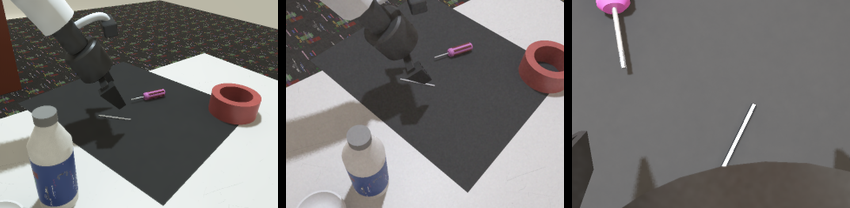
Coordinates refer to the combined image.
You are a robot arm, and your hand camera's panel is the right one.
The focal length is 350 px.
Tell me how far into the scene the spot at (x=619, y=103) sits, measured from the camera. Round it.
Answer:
20 cm
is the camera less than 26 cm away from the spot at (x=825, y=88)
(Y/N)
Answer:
Y
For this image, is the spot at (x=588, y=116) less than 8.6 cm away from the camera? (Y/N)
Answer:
N
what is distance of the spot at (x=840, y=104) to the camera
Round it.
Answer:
20 cm
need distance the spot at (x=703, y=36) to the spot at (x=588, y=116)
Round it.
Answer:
8 cm
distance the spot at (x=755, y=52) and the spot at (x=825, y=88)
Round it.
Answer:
4 cm
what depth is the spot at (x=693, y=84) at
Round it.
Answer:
20 cm
